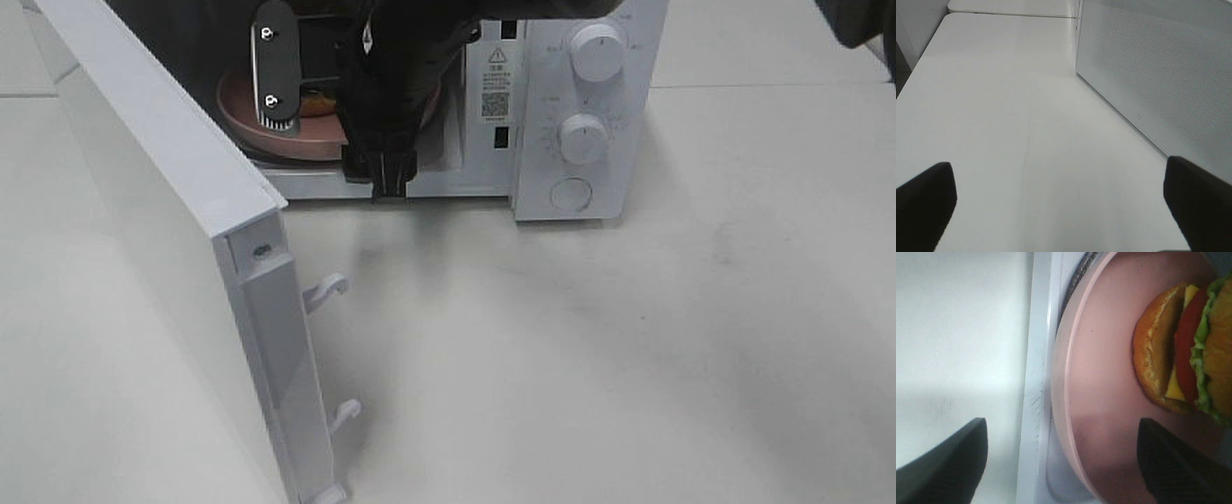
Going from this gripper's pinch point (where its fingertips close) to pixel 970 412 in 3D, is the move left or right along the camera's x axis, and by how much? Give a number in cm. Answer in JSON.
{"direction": "left", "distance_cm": 7.2}

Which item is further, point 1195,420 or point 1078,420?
point 1195,420

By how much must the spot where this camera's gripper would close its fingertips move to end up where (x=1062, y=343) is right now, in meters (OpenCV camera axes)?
(-0.001, -0.045, 0.025)

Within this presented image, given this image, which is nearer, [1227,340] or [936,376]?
[1227,340]

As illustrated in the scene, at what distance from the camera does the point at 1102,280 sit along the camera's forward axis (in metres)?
0.188

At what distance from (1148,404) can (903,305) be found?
0.664 feet

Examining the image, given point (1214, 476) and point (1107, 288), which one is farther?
point (1107, 288)

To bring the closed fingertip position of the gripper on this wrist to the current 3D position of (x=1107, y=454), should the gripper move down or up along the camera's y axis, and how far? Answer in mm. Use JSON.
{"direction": "down", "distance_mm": 36}

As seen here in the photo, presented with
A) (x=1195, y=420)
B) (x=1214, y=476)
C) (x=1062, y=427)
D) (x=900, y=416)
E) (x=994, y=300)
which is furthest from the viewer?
(x=1195, y=420)

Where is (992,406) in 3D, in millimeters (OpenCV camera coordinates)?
(-57, 31, 210)

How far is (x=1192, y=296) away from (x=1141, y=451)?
0.121 meters

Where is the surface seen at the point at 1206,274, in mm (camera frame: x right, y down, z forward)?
(120, -79, 223)

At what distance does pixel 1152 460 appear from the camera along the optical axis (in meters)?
0.106

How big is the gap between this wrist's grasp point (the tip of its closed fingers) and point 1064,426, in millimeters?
25

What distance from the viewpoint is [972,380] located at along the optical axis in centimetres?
20.0

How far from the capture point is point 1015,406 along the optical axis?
0.221m

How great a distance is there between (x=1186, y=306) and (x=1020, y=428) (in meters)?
0.160

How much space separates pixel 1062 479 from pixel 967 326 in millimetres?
134

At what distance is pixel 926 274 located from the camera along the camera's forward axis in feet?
0.582

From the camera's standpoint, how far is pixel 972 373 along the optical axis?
0.200 metres

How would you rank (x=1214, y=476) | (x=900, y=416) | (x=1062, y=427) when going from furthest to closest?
(x=900, y=416) → (x=1062, y=427) → (x=1214, y=476)

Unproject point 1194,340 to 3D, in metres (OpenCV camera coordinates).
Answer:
(0.082, -0.017, 0.166)

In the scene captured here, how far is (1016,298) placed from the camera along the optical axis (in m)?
0.215

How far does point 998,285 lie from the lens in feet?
0.676

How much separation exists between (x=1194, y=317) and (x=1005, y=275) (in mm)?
142

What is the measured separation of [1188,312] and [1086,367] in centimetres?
7.7

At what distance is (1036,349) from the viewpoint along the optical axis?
189mm
